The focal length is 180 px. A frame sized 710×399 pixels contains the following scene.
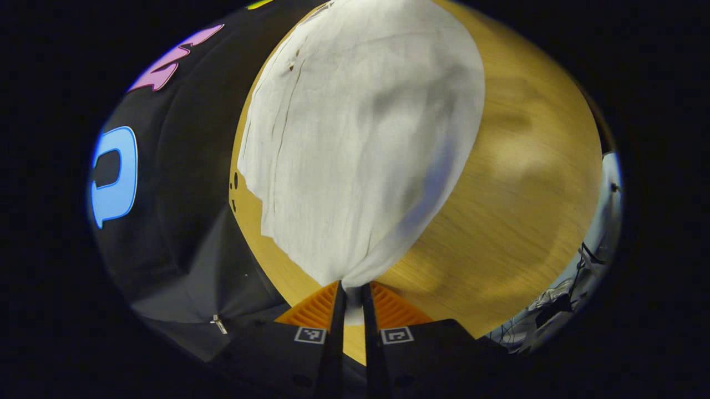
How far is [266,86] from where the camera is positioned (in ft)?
0.856

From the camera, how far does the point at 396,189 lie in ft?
0.353

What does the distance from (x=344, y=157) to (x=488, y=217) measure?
0.110 meters

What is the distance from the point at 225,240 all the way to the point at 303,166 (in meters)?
0.635

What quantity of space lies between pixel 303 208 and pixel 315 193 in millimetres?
28

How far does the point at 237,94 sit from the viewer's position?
1.227 ft

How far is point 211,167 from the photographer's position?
1.458 feet

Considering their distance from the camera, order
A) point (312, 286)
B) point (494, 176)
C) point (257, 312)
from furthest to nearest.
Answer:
point (257, 312) → point (312, 286) → point (494, 176)

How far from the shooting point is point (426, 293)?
3.94 inches

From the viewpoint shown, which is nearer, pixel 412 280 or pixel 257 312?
pixel 412 280

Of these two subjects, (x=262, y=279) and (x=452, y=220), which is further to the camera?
(x=262, y=279)

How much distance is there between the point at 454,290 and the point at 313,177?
0.509 ft

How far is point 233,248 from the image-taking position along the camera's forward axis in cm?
57.4

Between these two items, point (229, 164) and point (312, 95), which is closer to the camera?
point (312, 95)

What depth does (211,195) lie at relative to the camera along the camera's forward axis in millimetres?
487

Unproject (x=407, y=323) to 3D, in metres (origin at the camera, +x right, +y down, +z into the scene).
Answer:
(0.028, 0.074, 0.072)

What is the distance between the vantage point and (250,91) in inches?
15.45

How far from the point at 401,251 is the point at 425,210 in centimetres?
3.6

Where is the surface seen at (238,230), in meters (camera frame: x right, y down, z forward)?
(-0.477, 0.130, 0.610)

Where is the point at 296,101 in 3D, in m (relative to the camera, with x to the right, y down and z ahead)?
(-0.074, -0.145, 0.181)

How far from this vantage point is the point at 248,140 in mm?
321

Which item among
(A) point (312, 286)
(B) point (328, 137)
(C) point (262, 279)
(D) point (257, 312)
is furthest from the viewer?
(C) point (262, 279)
